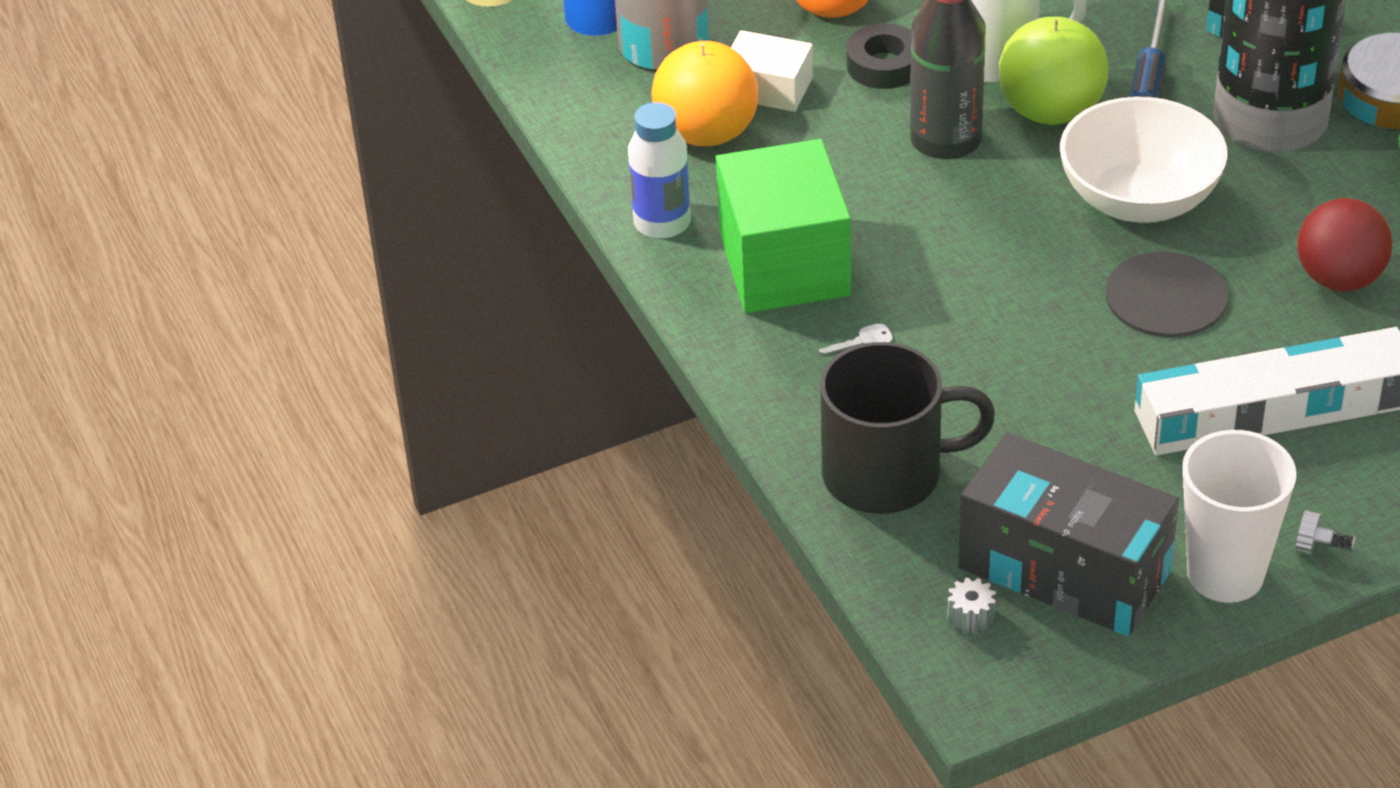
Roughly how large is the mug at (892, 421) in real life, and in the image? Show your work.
Actual size ≈ 11.3 cm
Edges: (841, 502), (931, 361)
Size in pixels = √((931 - 841)² + (502 - 361)²) = 167 px
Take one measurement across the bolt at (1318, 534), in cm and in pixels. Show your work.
Actual size ≈ 3.8 cm
Edges: (1299, 530), (1354, 544)
Size in pixels = √((1354 - 1299)² + (544 - 530)²) = 57 px
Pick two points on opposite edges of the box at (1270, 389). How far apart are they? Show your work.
Actual size ≈ 5.5 cm
Edges: (1263, 352), (1278, 431)
Size in pixels = √((1278 - 1263)² + (431 - 352)²) = 80 px
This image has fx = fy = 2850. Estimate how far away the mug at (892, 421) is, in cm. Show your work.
Depth = focal length × actual size / size in pixels = 2850 × 11.3 / 167 = 192.8 cm
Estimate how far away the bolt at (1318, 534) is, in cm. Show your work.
Depth = focal length × actual size / size in pixels = 2850 × 3.8 / 57 = 190.0 cm
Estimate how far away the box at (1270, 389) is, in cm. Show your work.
Depth = focal length × actual size / size in pixels = 2850 × 5.5 / 80 = 195.9 cm
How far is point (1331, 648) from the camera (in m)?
2.983
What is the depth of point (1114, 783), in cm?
287.0
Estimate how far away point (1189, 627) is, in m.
1.843
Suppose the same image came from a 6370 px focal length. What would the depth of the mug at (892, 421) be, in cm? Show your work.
Depth = focal length × actual size / size in pixels = 6370 × 11.3 / 167 = 431.0 cm
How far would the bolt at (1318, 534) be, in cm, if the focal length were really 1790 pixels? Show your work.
Depth = focal length × actual size / size in pixels = 1790 × 3.8 / 57 = 119.3 cm
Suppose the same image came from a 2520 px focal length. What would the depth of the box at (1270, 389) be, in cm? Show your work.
Depth = focal length × actual size / size in pixels = 2520 × 5.5 / 80 = 173.2 cm
